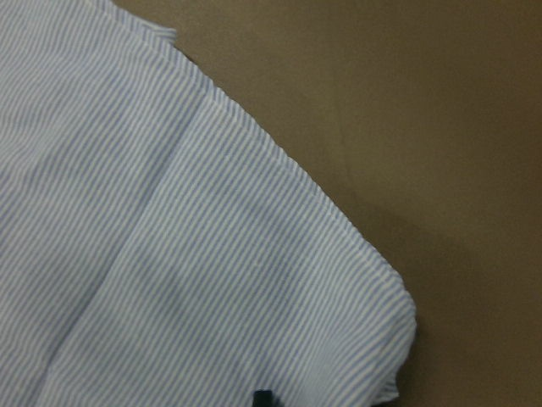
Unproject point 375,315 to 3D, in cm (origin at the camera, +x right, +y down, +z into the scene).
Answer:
(3.6, 3.9, 13.6)

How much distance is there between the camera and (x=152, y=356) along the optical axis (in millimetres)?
150

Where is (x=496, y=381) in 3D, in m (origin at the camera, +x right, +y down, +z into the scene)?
(0.084, 0.067, 0.146)

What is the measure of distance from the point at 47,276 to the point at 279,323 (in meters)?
0.094

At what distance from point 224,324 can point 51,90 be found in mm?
122

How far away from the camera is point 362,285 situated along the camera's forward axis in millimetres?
141

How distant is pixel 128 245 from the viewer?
15.7 centimetres

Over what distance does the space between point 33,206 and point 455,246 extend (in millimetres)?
170

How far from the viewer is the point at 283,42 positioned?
17.4 centimetres

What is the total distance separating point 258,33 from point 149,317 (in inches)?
5.09

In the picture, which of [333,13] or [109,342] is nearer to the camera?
[109,342]

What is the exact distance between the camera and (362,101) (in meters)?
0.166

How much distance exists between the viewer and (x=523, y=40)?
0.164 meters

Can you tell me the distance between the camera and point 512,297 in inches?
5.89

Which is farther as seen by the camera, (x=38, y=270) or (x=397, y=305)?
(x=38, y=270)

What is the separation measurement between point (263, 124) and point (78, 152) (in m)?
0.077

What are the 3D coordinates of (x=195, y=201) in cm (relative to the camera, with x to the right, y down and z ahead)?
(-3.1, 0.0, 15.7)

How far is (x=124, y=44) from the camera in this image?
0.553ft

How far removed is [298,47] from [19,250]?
0.145 meters

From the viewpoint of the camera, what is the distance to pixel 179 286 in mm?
153
